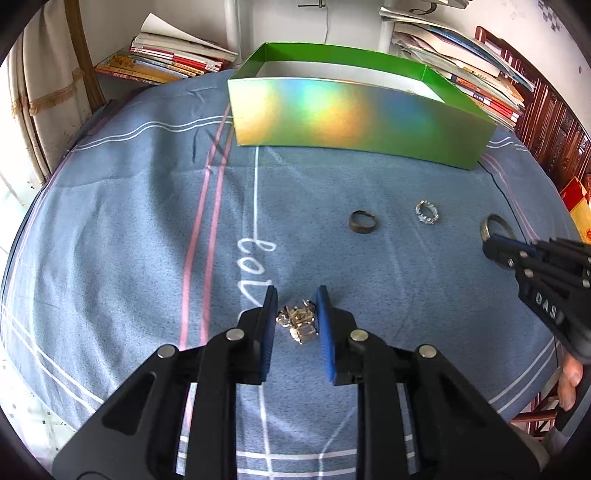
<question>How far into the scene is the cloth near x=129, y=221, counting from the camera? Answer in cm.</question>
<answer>About 16.1 centimeters.</answer>
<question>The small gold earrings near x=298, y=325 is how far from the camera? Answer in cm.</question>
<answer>Roughly 11.6 centimeters from the viewpoint.</answer>
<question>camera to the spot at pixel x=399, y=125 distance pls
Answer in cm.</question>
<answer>It's about 17.7 centimeters away.</answer>
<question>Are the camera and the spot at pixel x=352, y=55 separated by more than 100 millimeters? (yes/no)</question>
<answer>yes</answer>
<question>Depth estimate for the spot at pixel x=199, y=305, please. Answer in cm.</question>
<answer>Roughly 12.6 centimeters from the viewpoint.</answer>
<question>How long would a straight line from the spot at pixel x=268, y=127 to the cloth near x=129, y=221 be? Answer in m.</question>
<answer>Best guess: 0.152 meters.</answer>
